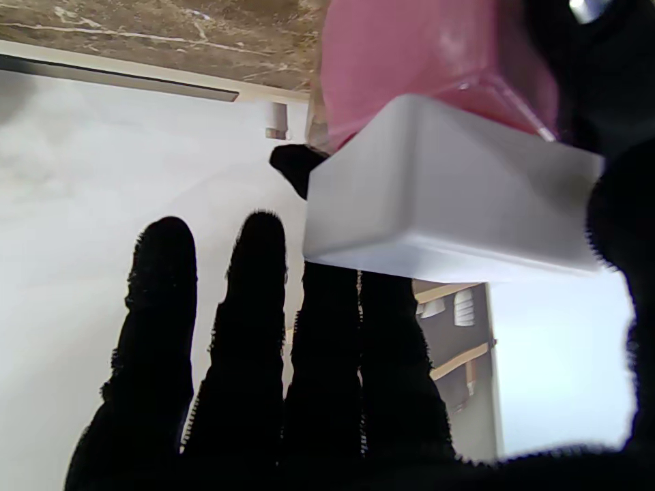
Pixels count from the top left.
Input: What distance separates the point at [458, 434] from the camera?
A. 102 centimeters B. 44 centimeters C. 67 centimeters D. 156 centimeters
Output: A.
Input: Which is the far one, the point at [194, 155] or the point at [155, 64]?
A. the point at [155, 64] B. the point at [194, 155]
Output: B.
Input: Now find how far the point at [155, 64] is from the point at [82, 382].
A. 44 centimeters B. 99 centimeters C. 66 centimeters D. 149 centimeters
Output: A.
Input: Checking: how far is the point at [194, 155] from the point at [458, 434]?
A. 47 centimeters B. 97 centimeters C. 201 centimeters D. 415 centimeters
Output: B.
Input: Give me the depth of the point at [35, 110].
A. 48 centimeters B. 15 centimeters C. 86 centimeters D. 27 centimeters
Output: A.
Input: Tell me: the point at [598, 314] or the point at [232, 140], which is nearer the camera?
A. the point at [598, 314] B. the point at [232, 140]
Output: B.
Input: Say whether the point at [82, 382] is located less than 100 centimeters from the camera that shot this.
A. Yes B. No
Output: A.
